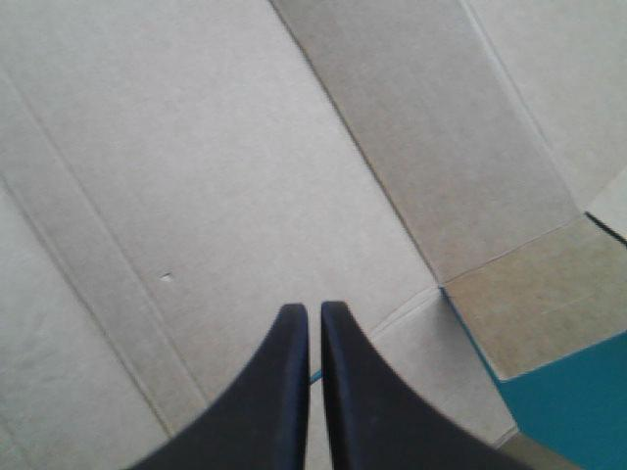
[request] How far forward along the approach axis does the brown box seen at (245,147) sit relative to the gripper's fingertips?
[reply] approx. 6.8 inches
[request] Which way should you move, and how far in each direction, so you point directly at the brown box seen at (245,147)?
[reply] left by 1.5 inches; up by 0.3 inches
